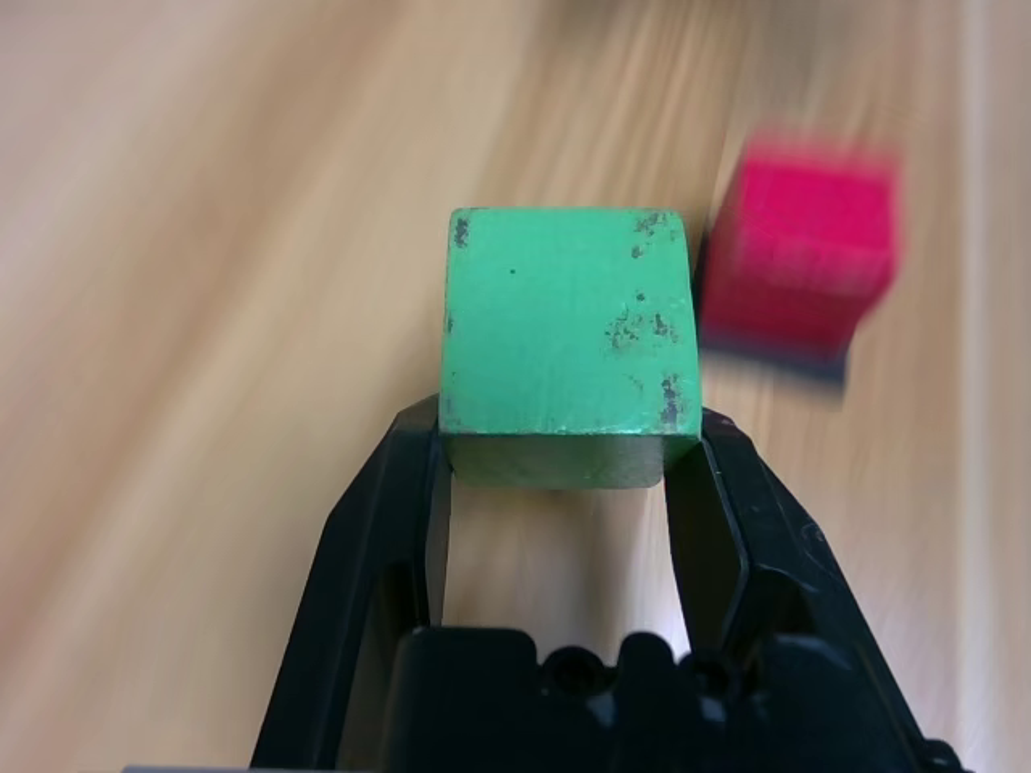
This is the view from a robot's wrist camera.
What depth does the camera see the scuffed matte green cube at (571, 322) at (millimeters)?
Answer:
Around 95 millimeters
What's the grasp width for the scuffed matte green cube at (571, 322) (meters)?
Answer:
Around 0.038 meters
